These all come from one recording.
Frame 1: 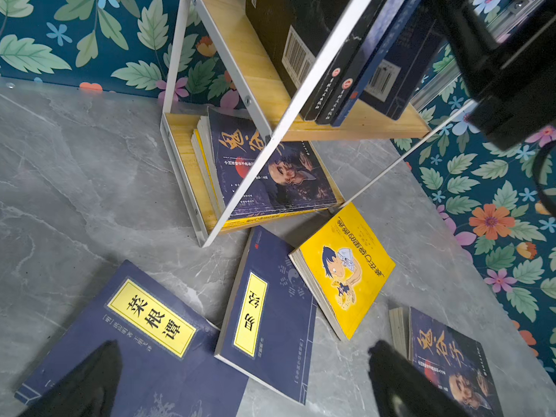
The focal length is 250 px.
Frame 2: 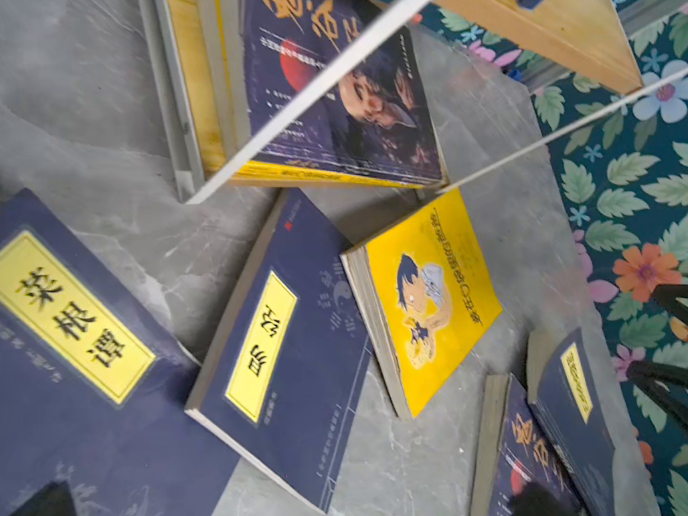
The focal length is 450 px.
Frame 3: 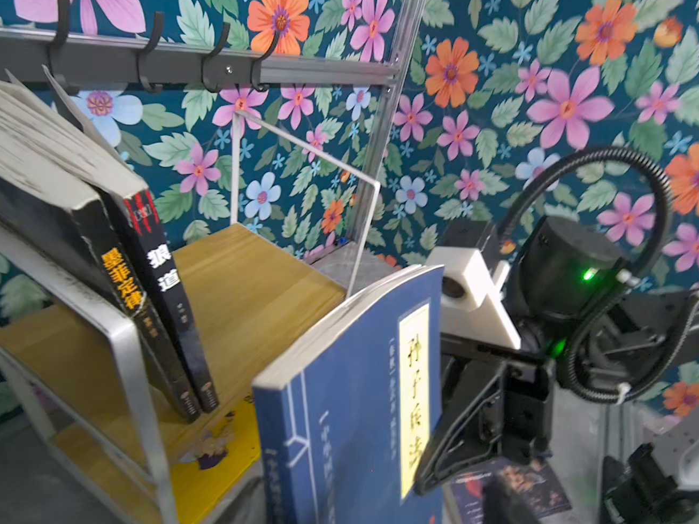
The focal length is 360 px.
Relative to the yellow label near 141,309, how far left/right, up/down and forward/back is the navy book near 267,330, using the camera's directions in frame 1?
136 mm to the right; 43 mm down; 51 mm forward
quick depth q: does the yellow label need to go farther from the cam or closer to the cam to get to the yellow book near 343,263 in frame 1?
farther
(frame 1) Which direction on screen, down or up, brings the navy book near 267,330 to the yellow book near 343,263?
up
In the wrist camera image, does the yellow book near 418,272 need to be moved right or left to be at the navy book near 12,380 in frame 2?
left
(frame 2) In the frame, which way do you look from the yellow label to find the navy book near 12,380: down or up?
down
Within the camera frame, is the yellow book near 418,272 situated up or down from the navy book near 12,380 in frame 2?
up
